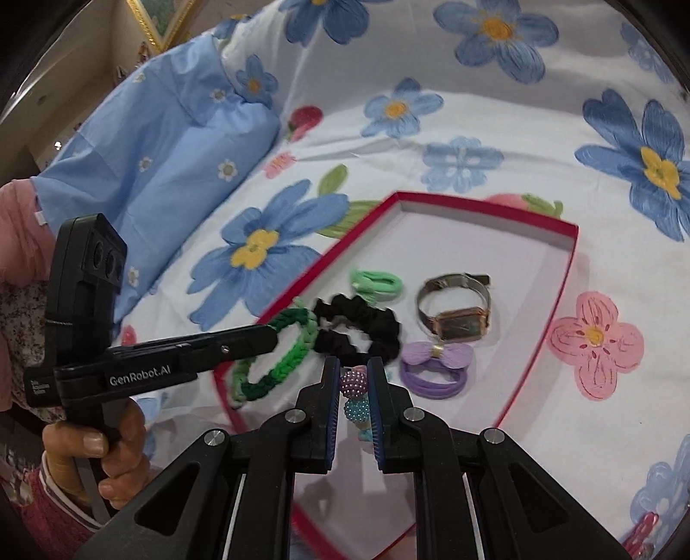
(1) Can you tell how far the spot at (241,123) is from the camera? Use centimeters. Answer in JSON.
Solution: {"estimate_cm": 49.9}
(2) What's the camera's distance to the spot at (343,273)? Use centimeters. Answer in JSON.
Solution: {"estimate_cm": 27.0}
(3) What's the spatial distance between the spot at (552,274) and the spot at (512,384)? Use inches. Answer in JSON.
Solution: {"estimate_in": 3.9}
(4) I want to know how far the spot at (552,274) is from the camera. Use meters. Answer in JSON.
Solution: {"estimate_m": 0.168}
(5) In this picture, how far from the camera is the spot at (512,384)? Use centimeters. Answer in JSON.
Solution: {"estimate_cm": 13.8}
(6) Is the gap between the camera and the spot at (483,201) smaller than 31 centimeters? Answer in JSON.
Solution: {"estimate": true}
